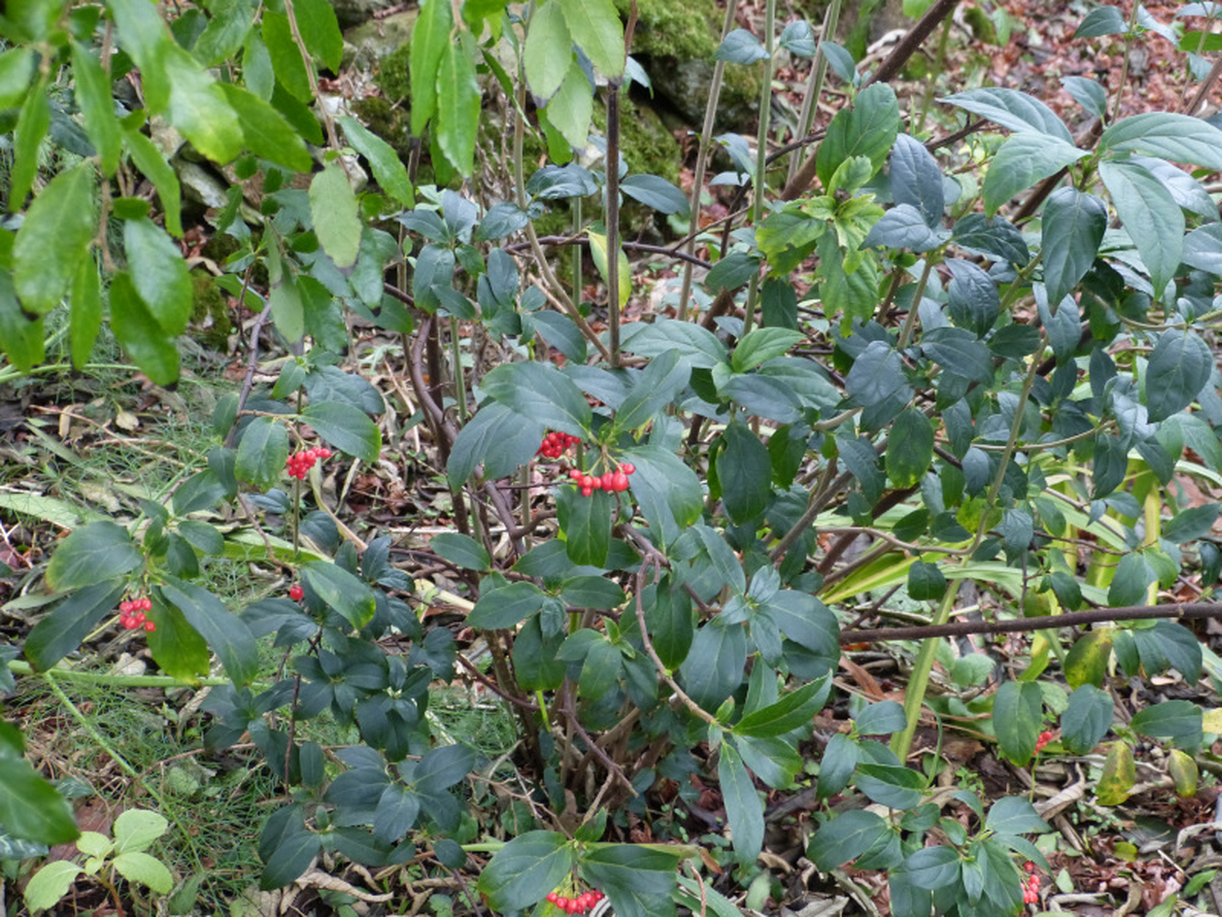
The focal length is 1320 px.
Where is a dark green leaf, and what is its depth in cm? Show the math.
Position in the image: (1070, 239)
Opposite edges: (1056, 301), (1080, 191)
Span in pixels = sqrt((1080 - 1056)^2 + (301 - 191)^2) = 113 px
Real span ≈ 7.0 cm
Distance from the camera = focal length * real span / span in pixels = 1320 * 7.0 / 113 = 81.8 cm
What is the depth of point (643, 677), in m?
0.975
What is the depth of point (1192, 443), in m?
1.037
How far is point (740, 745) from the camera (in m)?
0.903
